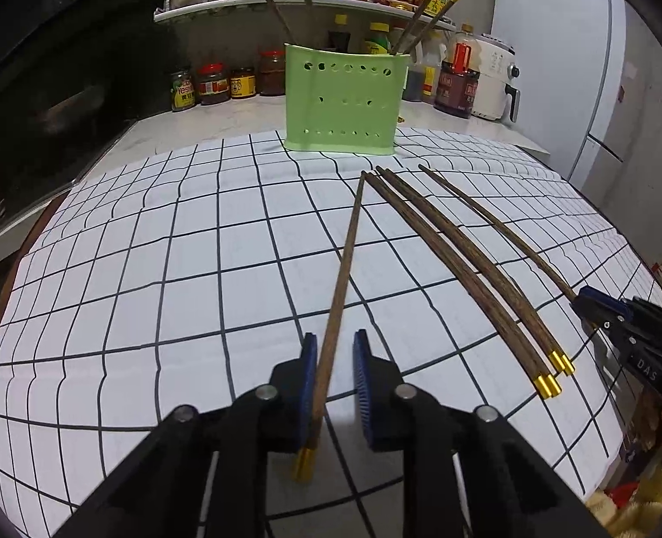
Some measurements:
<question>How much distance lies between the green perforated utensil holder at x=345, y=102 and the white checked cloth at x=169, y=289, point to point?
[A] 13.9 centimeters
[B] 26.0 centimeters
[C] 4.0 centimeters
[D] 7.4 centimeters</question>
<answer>B</answer>
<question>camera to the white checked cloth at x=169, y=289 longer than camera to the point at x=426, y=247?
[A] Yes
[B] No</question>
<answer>B</answer>
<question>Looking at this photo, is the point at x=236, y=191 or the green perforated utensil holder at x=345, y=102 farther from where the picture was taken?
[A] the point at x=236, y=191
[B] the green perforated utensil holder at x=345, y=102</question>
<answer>B</answer>
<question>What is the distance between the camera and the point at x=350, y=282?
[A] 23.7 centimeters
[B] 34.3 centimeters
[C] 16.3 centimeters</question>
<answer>C</answer>
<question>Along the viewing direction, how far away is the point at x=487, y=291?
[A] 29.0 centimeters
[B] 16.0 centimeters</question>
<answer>B</answer>
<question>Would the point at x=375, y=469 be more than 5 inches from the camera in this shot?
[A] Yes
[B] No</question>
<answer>B</answer>
